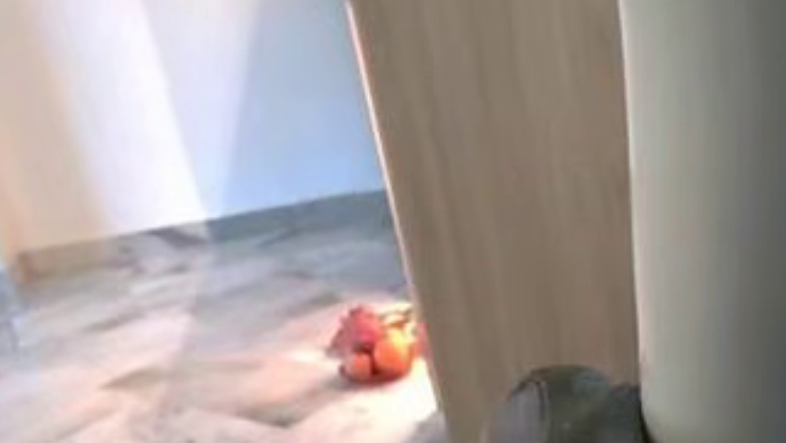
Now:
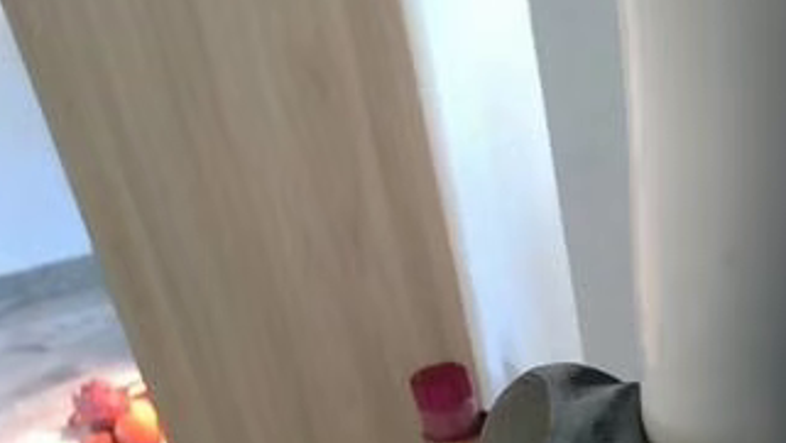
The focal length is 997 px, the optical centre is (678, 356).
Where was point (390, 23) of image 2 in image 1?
out of view
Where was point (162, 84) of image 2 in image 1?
[468, 30]
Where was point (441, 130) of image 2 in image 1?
hidden
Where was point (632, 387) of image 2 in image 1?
on the gripper
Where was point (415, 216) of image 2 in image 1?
hidden
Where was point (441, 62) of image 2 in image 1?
hidden
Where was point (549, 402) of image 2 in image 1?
on the gripper
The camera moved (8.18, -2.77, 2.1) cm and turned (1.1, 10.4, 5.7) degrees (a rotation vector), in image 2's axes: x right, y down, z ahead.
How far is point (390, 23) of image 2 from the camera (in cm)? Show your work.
Match in image 1: out of view, so can't triangulate
Depth by eye: about 125.2 cm
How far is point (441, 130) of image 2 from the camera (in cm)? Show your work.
Match in image 1: hidden, so can't triangulate
Depth by eye: about 126.2 cm
